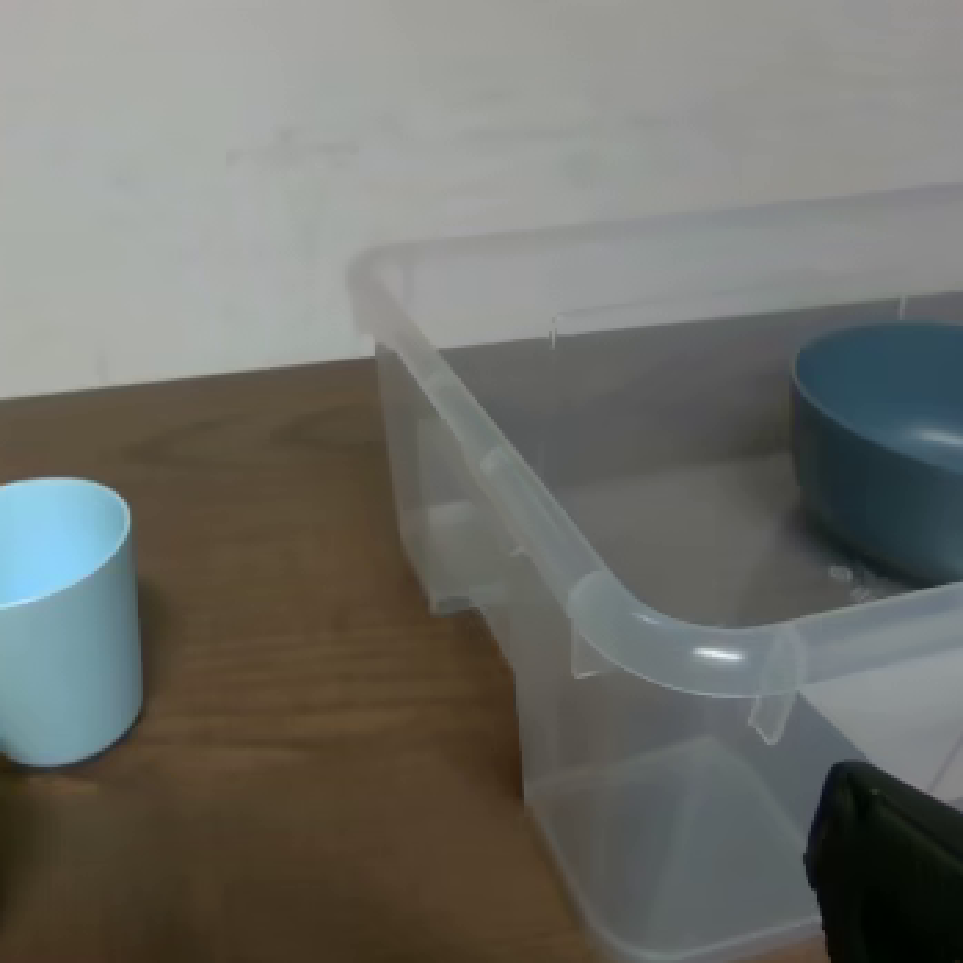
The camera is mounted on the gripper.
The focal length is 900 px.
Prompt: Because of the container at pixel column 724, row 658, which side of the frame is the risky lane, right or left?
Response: right

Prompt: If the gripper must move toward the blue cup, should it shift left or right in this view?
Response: left

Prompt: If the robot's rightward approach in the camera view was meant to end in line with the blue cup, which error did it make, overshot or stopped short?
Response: overshot

